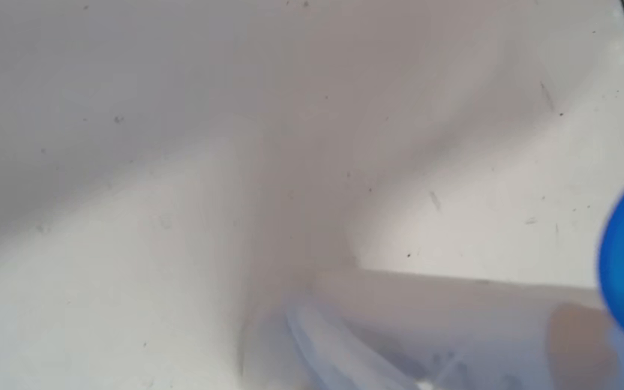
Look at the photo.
Prompt: How far does the camera sit from the surface at x=304, y=61?
[A] 20.5 centimetres
[B] 10.3 centimetres
Response: A

Prompt: How far away from the viewer does the surface at x=613, y=302 sit?
[A] 11.3 centimetres
[B] 16.3 centimetres
[C] 7.7 centimetres
[D] 23.7 centimetres
Response: C

Prompt: How far does the surface at x=284, y=145 lie from the point of view of this shot?
[A] 31.0 centimetres
[B] 19.9 centimetres
[C] 12.8 centimetres
Response: B

Prompt: closer to camera: the surface at x=154, y=210 or the surface at x=338, y=95?
[A] the surface at x=338, y=95
[B] the surface at x=154, y=210
Response: B

Prompt: Checking: how far is the surface at x=217, y=55 from my camera right now?
[A] 46.4 centimetres
[B] 18.6 centimetres
[C] 29.4 centimetres
Response: B

Prompt: I need to know: is the surface at x=37, y=197 over 11 centimetres from the camera?
[A] No
[B] Yes
Response: B

